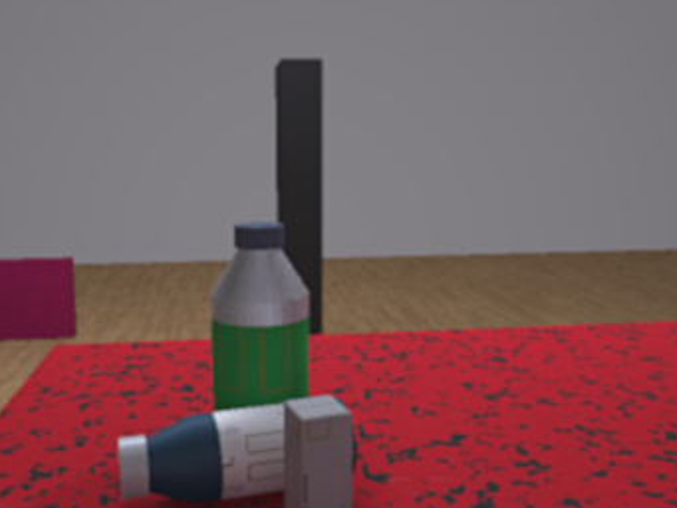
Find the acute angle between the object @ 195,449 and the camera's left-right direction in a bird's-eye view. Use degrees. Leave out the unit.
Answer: 21
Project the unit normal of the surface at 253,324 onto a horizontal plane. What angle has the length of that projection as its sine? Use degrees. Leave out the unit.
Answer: 90
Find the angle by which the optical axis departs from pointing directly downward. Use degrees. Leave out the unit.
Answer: 81
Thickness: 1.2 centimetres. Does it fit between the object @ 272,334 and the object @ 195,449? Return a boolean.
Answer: false
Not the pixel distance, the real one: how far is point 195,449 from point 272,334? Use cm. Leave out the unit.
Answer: 8.2
